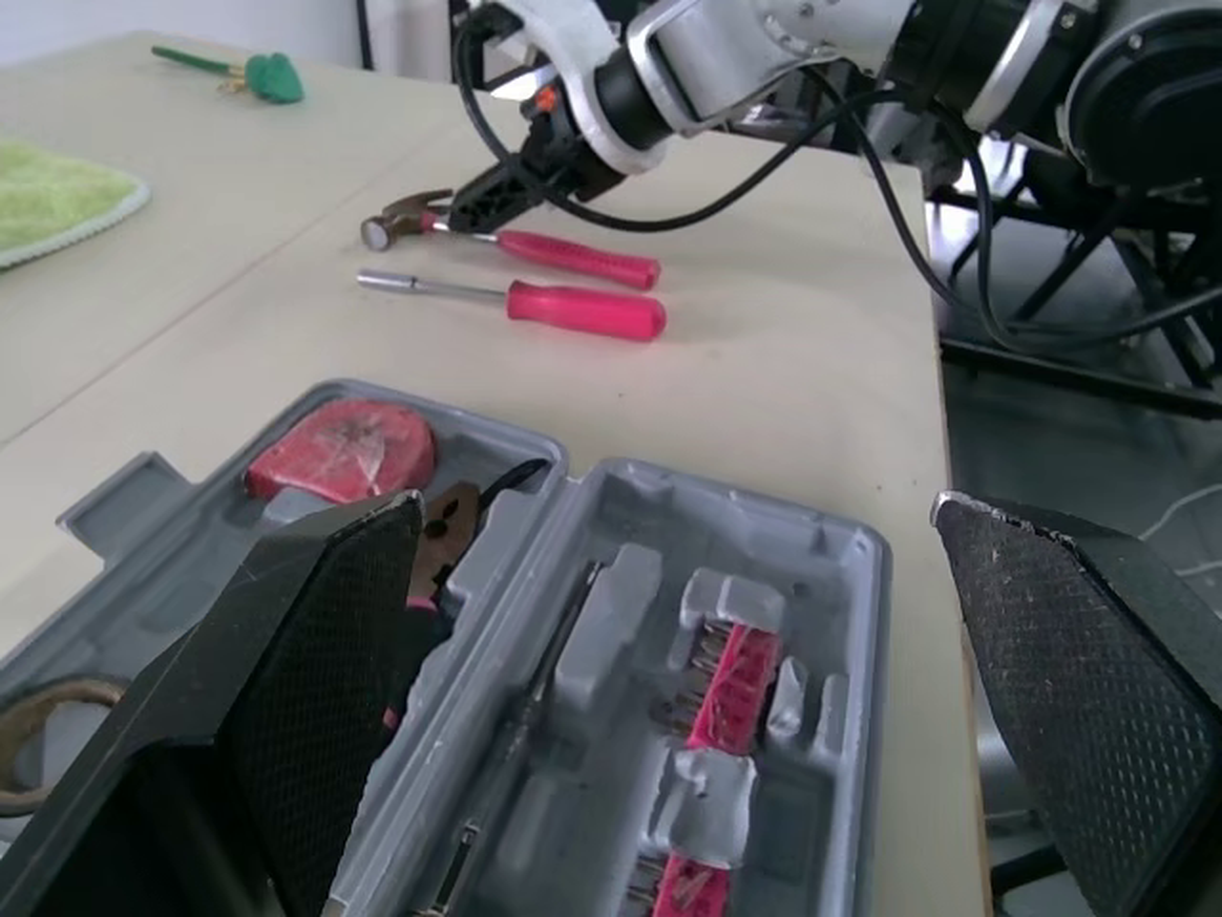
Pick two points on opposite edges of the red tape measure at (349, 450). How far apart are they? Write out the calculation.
Actual span ≈ 7.0 cm
Edges: (241, 478), (432, 430)
Apparent span = √((432 - 241)² + (478 - 430)²) = 197 px
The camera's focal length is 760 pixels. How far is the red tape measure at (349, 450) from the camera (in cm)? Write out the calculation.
Distance from the camera = focal length · actual span / apparent span = 760 · 7.0 / 197 = 27.0 cm
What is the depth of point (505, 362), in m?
0.38
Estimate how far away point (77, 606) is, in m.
0.22
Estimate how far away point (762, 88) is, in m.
0.34
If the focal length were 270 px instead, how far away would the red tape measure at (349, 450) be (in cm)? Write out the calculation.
Distance from the camera = focal length · actual span / apparent span = 270 · 7.0 / 197 = 9.6 cm
